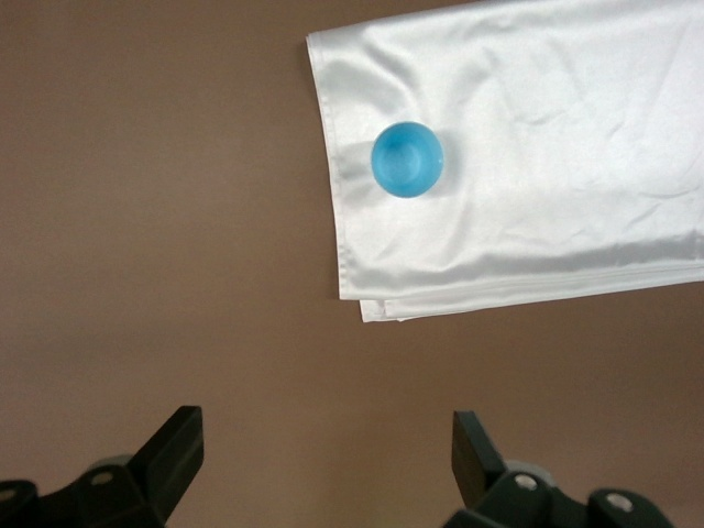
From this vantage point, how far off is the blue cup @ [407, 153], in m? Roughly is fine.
0.44m or so.
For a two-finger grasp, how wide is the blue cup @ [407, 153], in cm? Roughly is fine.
It measures about 7cm.
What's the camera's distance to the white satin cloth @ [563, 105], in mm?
Depth: 493mm.
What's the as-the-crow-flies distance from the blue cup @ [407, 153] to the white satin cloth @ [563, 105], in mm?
That's roughly 211mm.
